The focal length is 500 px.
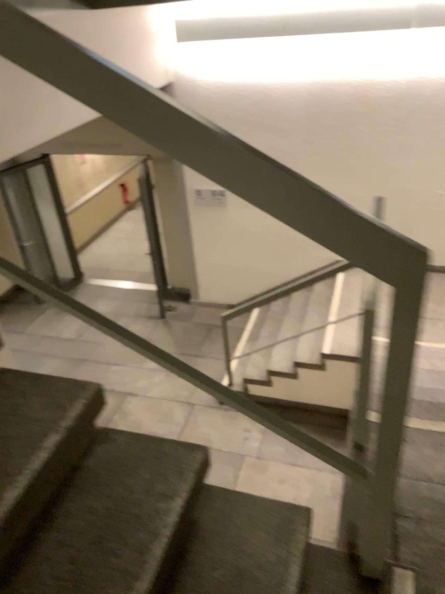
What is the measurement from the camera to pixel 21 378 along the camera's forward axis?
1396 mm

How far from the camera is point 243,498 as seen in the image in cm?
135

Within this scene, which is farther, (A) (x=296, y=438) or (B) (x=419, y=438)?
(B) (x=419, y=438)

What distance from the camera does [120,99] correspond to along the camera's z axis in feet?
2.71

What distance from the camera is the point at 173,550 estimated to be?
1235mm

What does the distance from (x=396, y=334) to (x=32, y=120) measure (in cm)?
333

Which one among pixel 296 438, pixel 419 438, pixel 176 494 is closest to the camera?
pixel 296 438

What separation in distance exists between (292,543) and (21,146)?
3170mm

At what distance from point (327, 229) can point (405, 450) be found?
4.54 feet

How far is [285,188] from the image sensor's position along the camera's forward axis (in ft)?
2.70

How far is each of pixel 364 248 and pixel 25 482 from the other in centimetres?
86

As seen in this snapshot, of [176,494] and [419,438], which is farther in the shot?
[419,438]

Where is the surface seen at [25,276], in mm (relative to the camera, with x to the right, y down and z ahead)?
(-468, -34, 1188)

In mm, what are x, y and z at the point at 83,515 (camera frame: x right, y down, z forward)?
(-323, 525, 1164)

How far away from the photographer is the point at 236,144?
0.82 meters

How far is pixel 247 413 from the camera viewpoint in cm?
117

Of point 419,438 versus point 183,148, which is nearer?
point 183,148

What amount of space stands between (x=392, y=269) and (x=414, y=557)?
1197 mm

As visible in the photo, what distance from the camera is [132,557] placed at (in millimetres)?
1076

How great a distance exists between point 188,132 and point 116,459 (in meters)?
0.89

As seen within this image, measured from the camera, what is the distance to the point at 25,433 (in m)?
1.20

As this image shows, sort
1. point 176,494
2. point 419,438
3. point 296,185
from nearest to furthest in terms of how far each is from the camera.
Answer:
point 296,185
point 176,494
point 419,438

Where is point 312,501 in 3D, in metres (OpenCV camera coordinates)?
(0.79, 1.82, 4.29)
